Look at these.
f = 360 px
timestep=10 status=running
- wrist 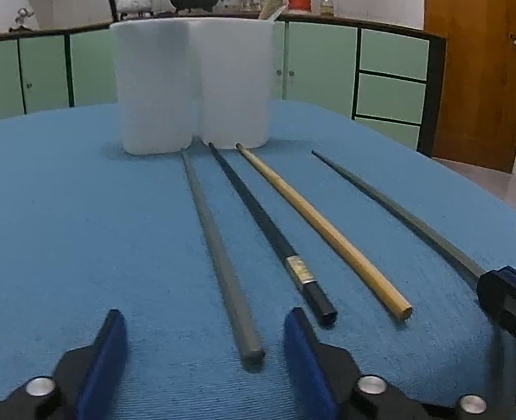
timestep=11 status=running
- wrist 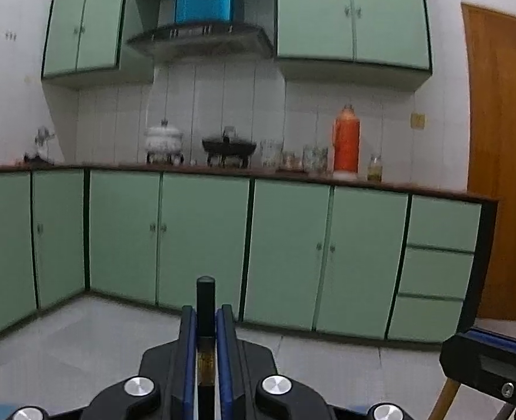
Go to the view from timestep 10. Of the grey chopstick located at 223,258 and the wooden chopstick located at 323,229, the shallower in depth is the grey chopstick.
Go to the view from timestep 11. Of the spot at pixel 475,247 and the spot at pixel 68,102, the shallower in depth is the spot at pixel 475,247.
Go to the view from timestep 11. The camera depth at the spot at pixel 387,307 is 1583 mm.
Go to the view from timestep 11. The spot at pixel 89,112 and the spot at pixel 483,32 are 2799 mm apart.
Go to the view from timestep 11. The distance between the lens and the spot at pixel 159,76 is 2242 mm.
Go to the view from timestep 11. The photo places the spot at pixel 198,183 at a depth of 1704 mm.
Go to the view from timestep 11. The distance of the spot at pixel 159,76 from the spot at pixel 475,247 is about 2126 mm.
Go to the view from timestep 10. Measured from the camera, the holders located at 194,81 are 306 mm away.
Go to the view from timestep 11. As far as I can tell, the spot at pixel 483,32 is 1785 mm from the camera.
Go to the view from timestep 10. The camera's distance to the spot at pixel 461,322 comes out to 140 mm.
